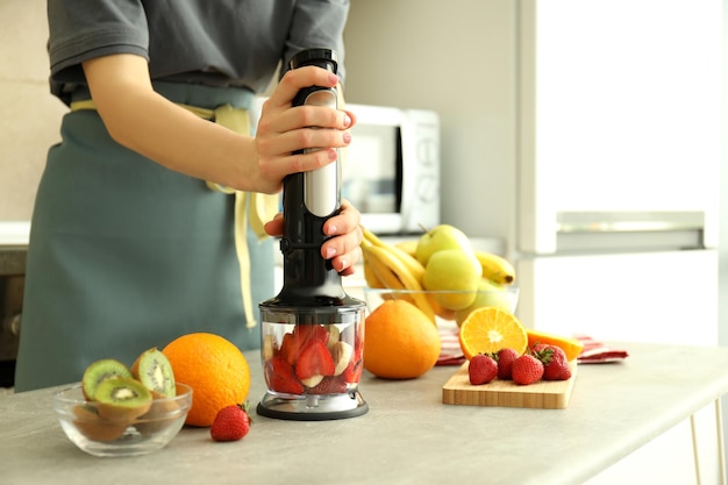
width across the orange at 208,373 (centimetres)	7.8
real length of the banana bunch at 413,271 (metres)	0.193
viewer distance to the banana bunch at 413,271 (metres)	1.784
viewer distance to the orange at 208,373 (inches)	53.2
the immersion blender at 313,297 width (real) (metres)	0.101
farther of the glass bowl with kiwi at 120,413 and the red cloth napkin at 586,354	red cloth napkin
